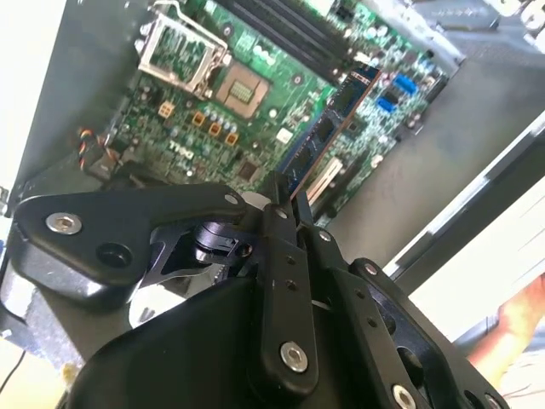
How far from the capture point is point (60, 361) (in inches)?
2.45

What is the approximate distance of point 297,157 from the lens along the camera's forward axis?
0.504 ft

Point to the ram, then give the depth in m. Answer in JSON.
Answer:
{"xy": [328, 131], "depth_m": 0.141}

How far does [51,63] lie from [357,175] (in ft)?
0.918

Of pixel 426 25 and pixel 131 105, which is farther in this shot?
pixel 131 105

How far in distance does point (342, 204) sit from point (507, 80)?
0.607ft

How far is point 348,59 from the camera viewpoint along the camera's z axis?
0.297m

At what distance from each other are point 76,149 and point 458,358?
11.64 inches

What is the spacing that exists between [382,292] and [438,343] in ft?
0.068

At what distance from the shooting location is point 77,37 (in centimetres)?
18.8

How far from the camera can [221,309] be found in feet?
0.246

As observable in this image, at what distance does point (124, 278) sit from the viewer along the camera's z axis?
2.59 inches

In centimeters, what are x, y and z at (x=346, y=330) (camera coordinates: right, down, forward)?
(1.7, 3.0, 7.9)

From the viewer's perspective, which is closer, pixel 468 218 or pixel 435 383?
pixel 435 383

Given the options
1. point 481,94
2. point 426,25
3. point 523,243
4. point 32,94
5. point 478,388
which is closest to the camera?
point 478,388

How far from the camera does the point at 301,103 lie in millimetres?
324

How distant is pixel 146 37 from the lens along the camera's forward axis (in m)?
0.273

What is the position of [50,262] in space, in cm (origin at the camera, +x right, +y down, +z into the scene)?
(-4.2, 1.1, 6.3)
